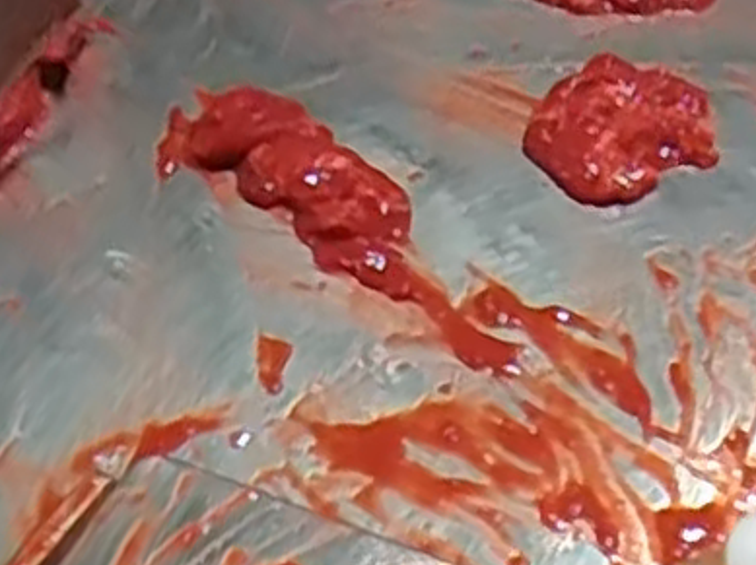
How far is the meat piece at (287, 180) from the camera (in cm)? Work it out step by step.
Opposite edges: (164, 132), (418, 281)
Real size ≈ 19.9 cm
Apparent size = √((418 - 164)² + (281 - 132)²) = 294 px
Focal length ≈ 1200 px
Distance from the camera = focal length · real size / apparent size = 1200 · 19.9 / 294 = 81.2 cm
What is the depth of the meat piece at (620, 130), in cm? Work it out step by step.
Opposite edges: (523, 134), (715, 133)
Real size ≈ 13.3 cm
Apparent size = √((715 - 523)² + (134 - 133)²) = 192 px
Distance from the camera = focal length · real size / apparent size = 1200 · 13.3 / 192 = 83.1 cm
